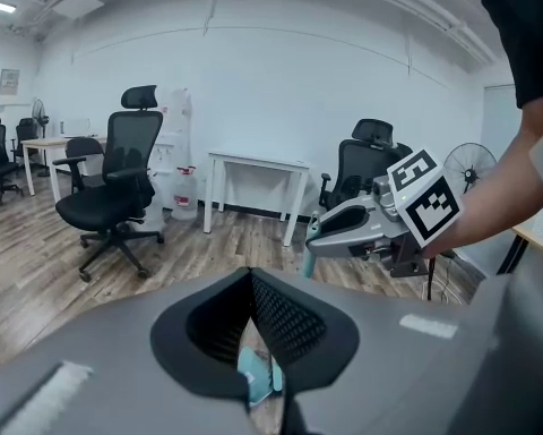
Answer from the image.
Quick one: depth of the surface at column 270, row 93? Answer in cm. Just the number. 147.5
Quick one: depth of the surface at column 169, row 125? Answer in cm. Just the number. 137.8
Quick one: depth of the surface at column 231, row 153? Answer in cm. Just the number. 121.9
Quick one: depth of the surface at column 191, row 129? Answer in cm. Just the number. 159.4
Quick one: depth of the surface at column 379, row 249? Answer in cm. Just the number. 20.3
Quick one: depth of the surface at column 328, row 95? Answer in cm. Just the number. 149.9
